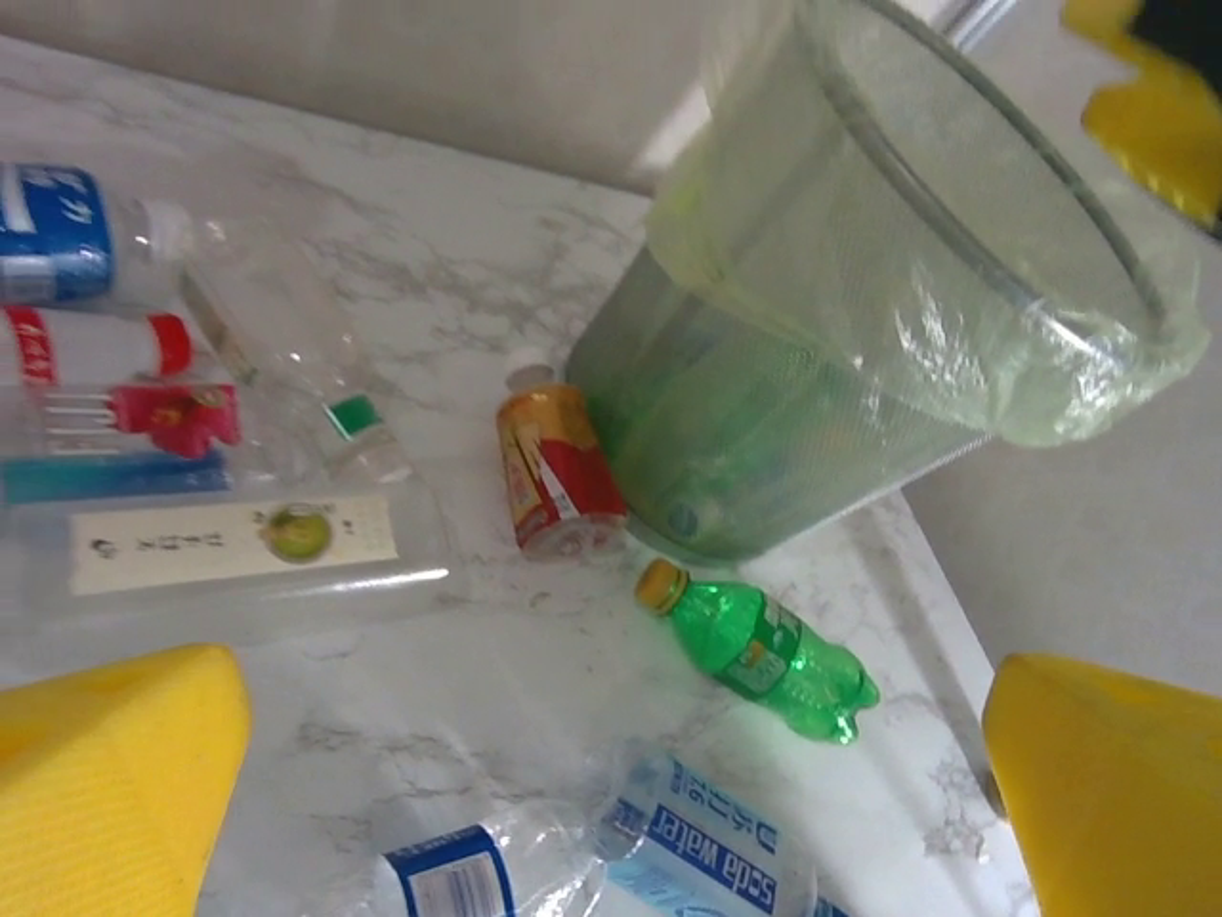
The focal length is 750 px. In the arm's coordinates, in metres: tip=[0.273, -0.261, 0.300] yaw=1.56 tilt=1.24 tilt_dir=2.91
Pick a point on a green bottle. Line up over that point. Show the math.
Green bottle: pixel (739, 639)
Going straight down, the gripper lands at: (230, 909)
Gap right in the image ≈ 0.227 m
Gap up in the image ≈ 0.148 m
Image right, in the arm's axes = (cos(yaw), sin(yaw)) = (cos(1.56), sin(1.56)) = (0.011, 1.000)
Image up, in the arm's axes = (-sin(yaw), cos(yaw)) = (-1.000, 0.011)
Move = gap right · image right + gap up · image up = 0.227 · (0.011, 1.000) + 0.148 · (-1.000, 0.011) = (-0.146, 0.229) m
Goal = tip + move = (0.273, -0.261) + (-0.146, 0.229) = (0.127, -0.032) m
Distance to move = √((-0.146)² + 0.229²) = 0.272 m
Lined up before the move (within 0.02 m)? 0.272 ≥ 0.02, so no
